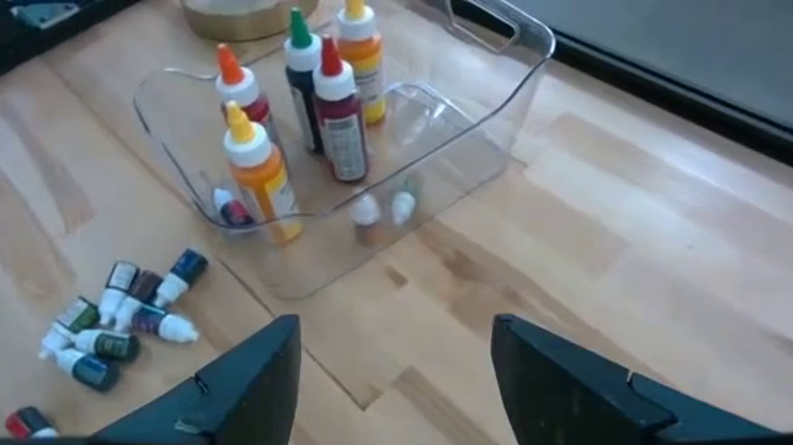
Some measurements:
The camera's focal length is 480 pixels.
gripper lateral delta to the orange cap @ (233, 74) (m; use signs: + is right)	-0.10
tool-frame planar TCP move to the red-labelled bottle @ (339, 108) (m; count right and down as positive)	[-0.03, -0.04]
gap fingertips the yellow cap @ (239, 124) (m)	0.22
the orange cap @ (233, 74) depth (from camera) (m)	0.31
wrist cam up-down from the gripper's centerline to the orange cap @ (233, 74) (m; use signs: + is down)	-0.06
claw alignment to the orange bottle @ (255, 157) (m; positive means right and down)	[-0.08, -0.01]
approach-axis distance from the gripper tips to the orange bottle @ (255, 157) (m)	0.20
